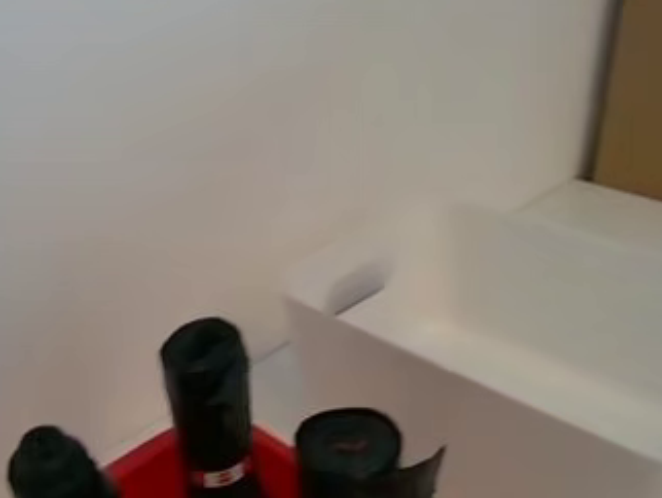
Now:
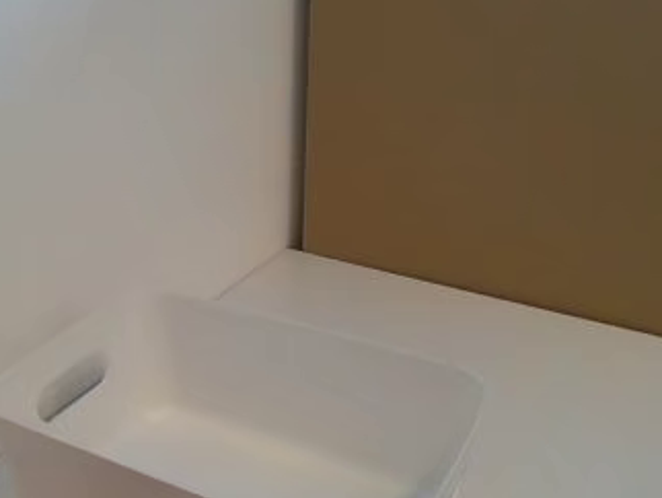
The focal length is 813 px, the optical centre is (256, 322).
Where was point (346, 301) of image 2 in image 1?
[641, 236]
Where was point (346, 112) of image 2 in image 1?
out of view
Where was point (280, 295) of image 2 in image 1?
[566, 225]
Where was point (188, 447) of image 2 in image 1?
[464, 363]
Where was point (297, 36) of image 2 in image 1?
out of view
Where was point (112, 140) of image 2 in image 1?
[414, 47]
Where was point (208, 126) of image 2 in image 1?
[510, 39]
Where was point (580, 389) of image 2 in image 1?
out of view
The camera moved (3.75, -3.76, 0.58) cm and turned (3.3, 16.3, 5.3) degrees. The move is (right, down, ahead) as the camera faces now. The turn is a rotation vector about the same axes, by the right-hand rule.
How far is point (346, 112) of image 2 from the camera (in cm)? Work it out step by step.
Same point in image 1: out of view, so can't triangulate
Depth ~ 87.9 cm
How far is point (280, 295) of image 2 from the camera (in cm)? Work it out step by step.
Same point in image 1: (566, 225)
Lens distortion: small
With the camera's turn undone = (566, 225) rotated by (-3.3, -16.3, -5.3) degrees = (313, 261)
Parallax in y = 261 - 295 = -34 px
Pixels from centre = 261 - 322 = -61 px
Depth = (focal length * move down - pixels from centre * move ahead) / parallax = (813 * (-3.76) - (-61) * 0.58) / (-34) = (-3056.88 - (-35.38)) / (-34) = -3021.5 / (-34) = 88.9 cm
